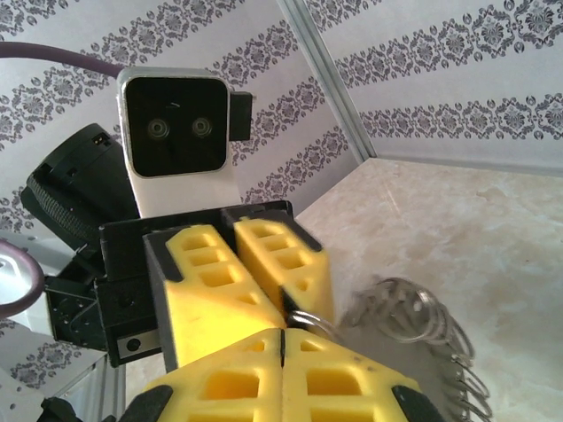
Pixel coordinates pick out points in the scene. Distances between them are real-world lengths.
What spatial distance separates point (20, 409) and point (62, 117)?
1.572 feet

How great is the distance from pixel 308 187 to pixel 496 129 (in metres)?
0.424

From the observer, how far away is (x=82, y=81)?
2.105ft

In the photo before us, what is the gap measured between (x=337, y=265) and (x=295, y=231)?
1.496ft

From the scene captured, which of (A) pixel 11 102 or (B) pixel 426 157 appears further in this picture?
(B) pixel 426 157

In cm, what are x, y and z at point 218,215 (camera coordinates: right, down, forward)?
(-2.9, 0.2, 16.3)

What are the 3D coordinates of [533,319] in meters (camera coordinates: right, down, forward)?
(0.252, 0.109, 0.343)

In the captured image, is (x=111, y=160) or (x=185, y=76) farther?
(x=111, y=160)

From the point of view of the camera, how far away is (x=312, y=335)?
0.084 meters

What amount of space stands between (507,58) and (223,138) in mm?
493

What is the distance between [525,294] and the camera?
14.45 inches

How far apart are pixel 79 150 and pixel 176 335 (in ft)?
0.501

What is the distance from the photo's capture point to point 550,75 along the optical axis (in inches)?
17.61

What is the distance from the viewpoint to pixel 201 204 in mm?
172

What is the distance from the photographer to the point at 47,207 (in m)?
0.210

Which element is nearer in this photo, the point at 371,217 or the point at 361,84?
the point at 371,217

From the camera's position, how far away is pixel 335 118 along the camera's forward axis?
0.864 metres

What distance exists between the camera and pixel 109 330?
0.495 ft

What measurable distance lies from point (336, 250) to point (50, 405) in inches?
18.42

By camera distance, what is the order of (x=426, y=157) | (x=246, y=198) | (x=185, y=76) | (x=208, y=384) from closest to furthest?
1. (x=208, y=384)
2. (x=185, y=76)
3. (x=426, y=157)
4. (x=246, y=198)

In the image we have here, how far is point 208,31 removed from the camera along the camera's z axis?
2.331 feet

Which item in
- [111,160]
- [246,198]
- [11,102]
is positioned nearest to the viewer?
[111,160]

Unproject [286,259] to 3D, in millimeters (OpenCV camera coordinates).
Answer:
(2, 17, 125)
